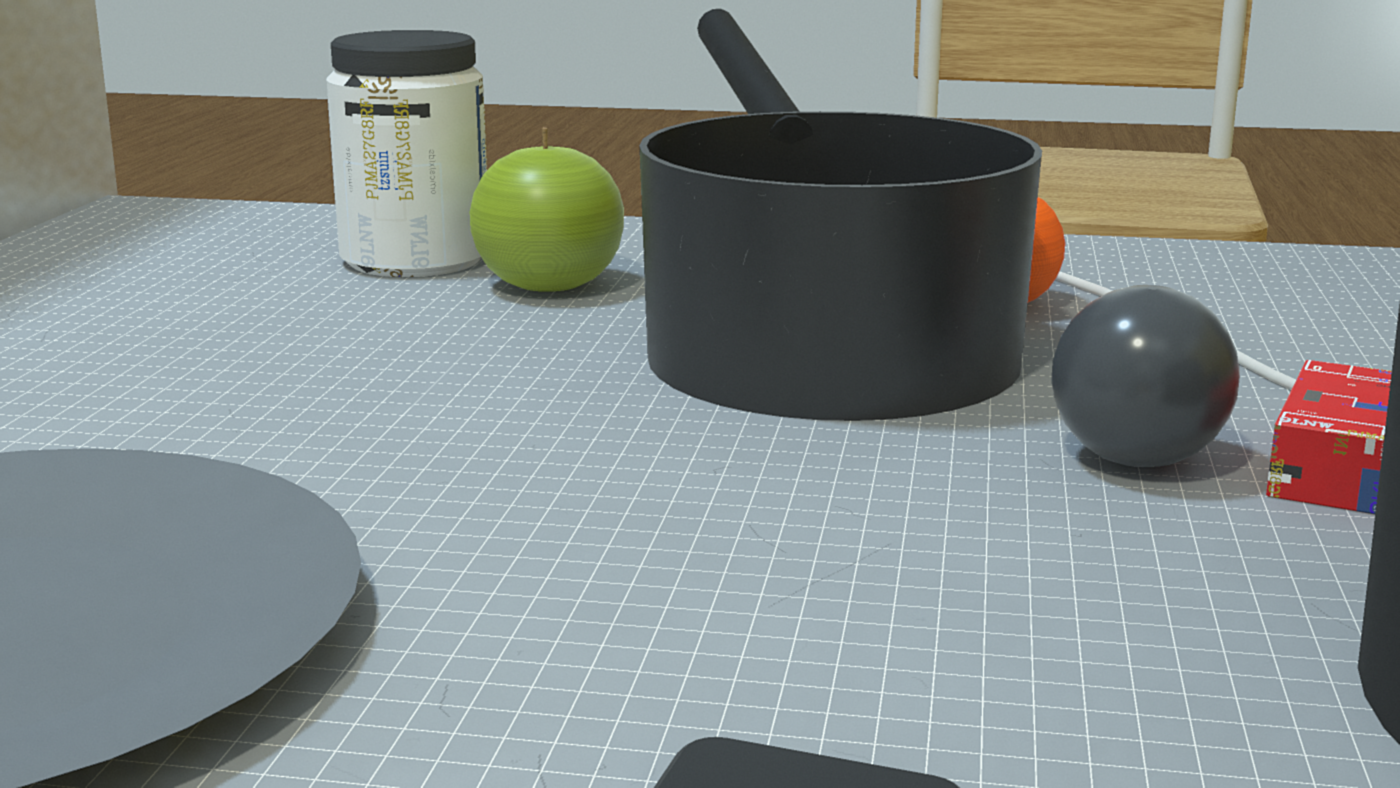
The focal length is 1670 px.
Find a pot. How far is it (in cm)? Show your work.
Location: (833, 256)
Opposite edges: (642, 202), (1033, 240)
Size in the image = √((1033 − 642)² + (240 − 202)²) = 393 px
Physical size ≈ 16.1 cm
Distance from the camera = focal length × physical size ÷ size in the image = 1670 × 16.1 ÷ 393 = 68.4 cm
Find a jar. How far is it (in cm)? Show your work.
Location: (406, 150)
Opposite edges: (332, 156), (485, 150)
Size in the image = √((485 − 332)² + (156 − 150)²) = 153 px
Physical size ≈ 7.8 cm
Distance from the camera = focal length × physical size ÷ size in the image = 1670 × 7.8 ÷ 153 = 85.1 cm
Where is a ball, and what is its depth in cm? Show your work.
Location: (1145, 376)
Opposite edges: (1051, 376), (1239, 376)
Size in the image = 1239 − 1051 = 188 px
Physical size ≈ 6.5 cm
Distance from the camera = focal length × physical size ÷ size in the image = 1670 × 6.5 ÷ 188 = 57.7 cm
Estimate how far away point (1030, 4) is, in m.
2.149
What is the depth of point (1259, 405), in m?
0.680
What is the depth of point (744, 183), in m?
0.640
